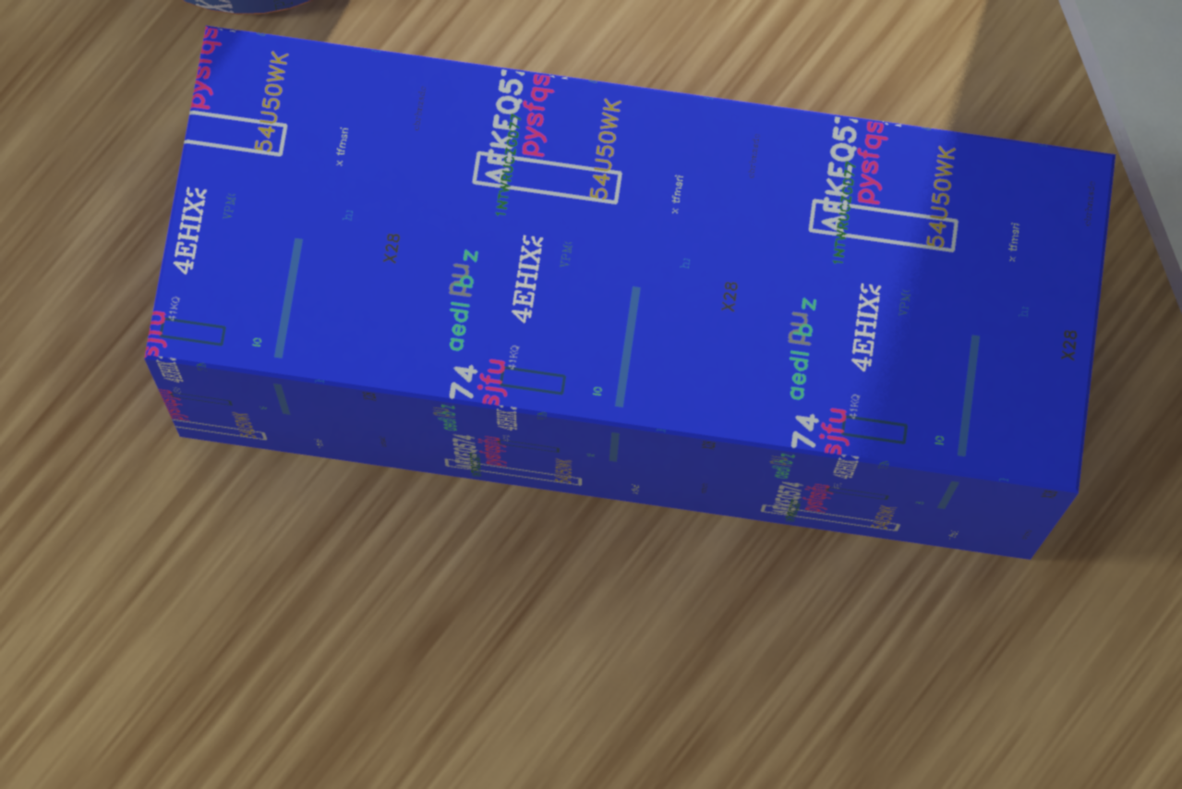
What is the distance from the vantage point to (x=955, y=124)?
795 mm

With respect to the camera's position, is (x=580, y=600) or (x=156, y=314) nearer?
(x=156, y=314)

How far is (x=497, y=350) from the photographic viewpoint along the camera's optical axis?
704mm

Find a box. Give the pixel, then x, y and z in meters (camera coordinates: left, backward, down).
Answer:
[632, 293], at (-0.009, -0.708, -0.022)

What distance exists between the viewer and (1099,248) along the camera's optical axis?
712mm

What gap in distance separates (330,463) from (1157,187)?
20.7 centimetres

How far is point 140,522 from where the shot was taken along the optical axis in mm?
768

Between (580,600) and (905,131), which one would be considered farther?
(580,600)

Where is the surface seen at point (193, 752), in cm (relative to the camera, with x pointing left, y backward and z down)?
(9.2, -75.5, 8.2)

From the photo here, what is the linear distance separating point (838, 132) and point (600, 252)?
0.06m

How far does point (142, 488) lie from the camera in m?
0.77

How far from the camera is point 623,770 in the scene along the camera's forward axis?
2.478 feet

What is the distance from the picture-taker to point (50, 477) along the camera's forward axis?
77.1 centimetres

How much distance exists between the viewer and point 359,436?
0.74 m

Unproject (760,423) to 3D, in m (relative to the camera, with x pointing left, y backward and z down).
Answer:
(-0.036, -0.701, 0.006)

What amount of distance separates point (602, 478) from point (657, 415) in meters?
0.05

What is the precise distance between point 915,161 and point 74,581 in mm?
219

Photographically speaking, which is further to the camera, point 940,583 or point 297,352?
point 940,583
